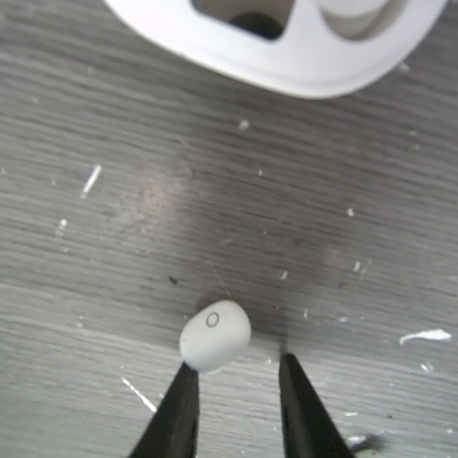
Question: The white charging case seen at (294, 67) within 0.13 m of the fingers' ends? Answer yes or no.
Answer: yes

